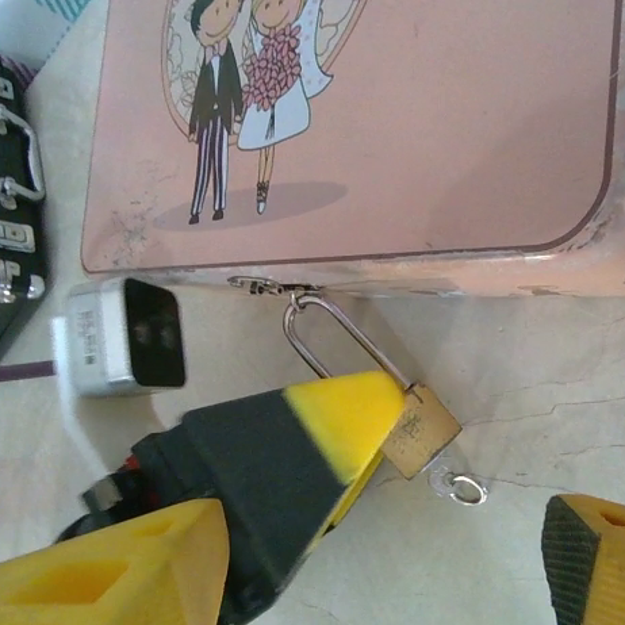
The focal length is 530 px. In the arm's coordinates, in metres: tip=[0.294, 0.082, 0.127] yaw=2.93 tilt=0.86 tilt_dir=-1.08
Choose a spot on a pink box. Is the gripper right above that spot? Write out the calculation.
Pink box: pixel (357, 135)
Going straight down, the gripper lands at: (586, 467)
Error right in the picture ≈ -0.029 m
Error up in the picture ≈ 0.096 m
Picture right, in the arm's axes = (cos(yaw), sin(yaw)) = (cos(2.93), sin(2.93)) = (-0.978, 0.210)
Picture up, in the arm's axes = (-sin(yaw), cos(yaw)) = (-0.210, -0.978)
Move = error right * picture right + error up * picture up = -0.029 * (-0.978, 0.210) + 0.096 * (-0.210, -0.978) = (0.008, -0.100) m
Goal = tip + move = (0.294, 0.082) + (0.008, -0.100) = (0.302, -0.018) m
Distance to move = sqrt(0.008^2 + (-0.100)^2) = 0.100 m
Lined up (within 0.02 m)? 0.100 >= 0.02, so no
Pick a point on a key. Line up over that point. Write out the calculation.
Key: pixel (464, 489)
Going straight down, the gripper lands at: (586, 467)
Error right in the picture ≈ -0.049 m
Error up in the picture ≈ -0.011 m
Picture right, in the arm's axes = (cos(yaw), sin(yaw)) = (cos(2.93), sin(2.93)) = (-0.978, 0.210)
Picture up, in the arm's axes = (-sin(yaw), cos(yaw)) = (-0.210, -0.978)
Move = error right * picture right + error up * picture up = -0.049 * (-0.978, 0.210) + (-0.011) * (-0.210, -0.978) = (0.050, 0.000) m
Goal = tip + move = (0.294, 0.082) + (0.050, 0.000) = (0.344, 0.082) m
Distance to move = sqrt(0.050^2 + 0.000^2) = 0.050 m
Lined up to begin with (within 0.02 m)? 0.050 >= 0.02, so no
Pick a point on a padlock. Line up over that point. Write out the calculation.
Padlock: pixel (422, 428)
Going straight down, the gripper lands at: (586, 467)
Error right in the picture ≈ -0.055 m
Error up in the picture ≈ 0.014 m
Picture right, in the arm's axes = (cos(yaw), sin(yaw)) = (cos(2.93), sin(2.93)) = (-0.978, 0.210)
Picture up, in the arm's axes = (-sin(yaw), cos(yaw)) = (-0.210, -0.978)
Move = error right * picture right + error up * picture up = -0.055 * (-0.978, 0.210) + 0.014 * (-0.210, -0.978) = (0.051, -0.025) m
Goal = tip + move = (0.294, 0.082) + (0.051, -0.025) = (0.345, 0.057) m
Distance to move = sqrt(0.051^2 + (-0.025)^2) = 0.057 m
Lined up to begin with (within 0.02 m)? 0.057 >= 0.02, so no
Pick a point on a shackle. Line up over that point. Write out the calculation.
Shackle: pixel (336, 340)
Going straight down, the gripper lands at: (586, 467)
Error right in the picture ≈ -0.115 m
Error up in the picture ≈ 0.055 m
Picture right, in the arm's axes = (cos(yaw), sin(yaw)) = (cos(2.93), sin(2.93)) = (-0.978, 0.210)
Picture up, in the arm's axes = (-sin(yaw), cos(yaw)) = (-0.210, -0.978)
Move = error right * picture right + error up * picture up = -0.115 * (-0.978, 0.210) + 0.055 * (-0.210, -0.978) = (0.101, -0.078) m
Goal = tip + move = (0.294, 0.082) + (0.101, -0.078) = (0.395, 0.004) m
Distance to move = sqrt(0.101^2 + (-0.078)^2) = 0.128 m
Lined up to begin with (within 0.02 m)? 0.128 >= 0.02, so no
